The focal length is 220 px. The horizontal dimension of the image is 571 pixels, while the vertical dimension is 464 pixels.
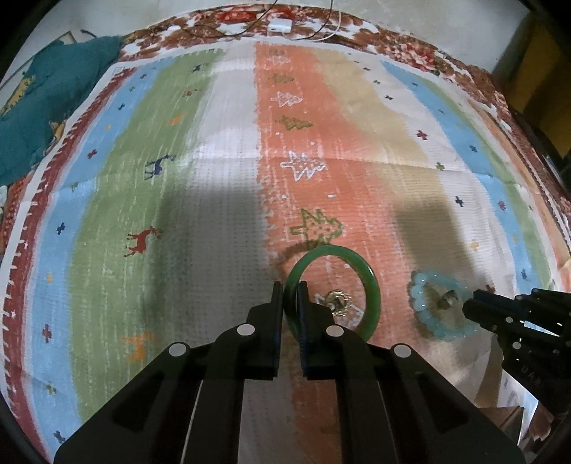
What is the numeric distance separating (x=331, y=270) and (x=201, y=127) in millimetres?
205

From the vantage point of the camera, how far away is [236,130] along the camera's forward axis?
214 mm

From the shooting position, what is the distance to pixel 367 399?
4.6 centimetres

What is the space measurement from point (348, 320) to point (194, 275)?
11.4 centimetres

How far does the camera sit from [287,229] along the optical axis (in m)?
0.169

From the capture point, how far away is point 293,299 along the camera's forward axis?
4.61 inches

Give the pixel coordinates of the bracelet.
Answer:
[422,303]

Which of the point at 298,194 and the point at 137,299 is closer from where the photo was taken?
the point at 137,299

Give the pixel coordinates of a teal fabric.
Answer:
(53,106)

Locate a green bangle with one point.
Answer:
[369,281]

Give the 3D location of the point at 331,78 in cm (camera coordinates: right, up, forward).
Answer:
(7.3, 27.3, 30.5)

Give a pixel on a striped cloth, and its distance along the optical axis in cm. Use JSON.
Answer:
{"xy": [228, 178], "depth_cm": 18.5}

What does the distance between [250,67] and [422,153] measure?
0.310 meters

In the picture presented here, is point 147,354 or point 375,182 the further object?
point 375,182

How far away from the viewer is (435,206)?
0.662ft

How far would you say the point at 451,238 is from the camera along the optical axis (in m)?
0.186

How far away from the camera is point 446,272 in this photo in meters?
0.169

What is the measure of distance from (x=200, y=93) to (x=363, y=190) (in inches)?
10.28

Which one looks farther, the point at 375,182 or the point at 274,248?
the point at 375,182

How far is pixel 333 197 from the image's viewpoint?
0.188 metres

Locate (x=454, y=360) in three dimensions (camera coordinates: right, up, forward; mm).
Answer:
(148, -112, 130)
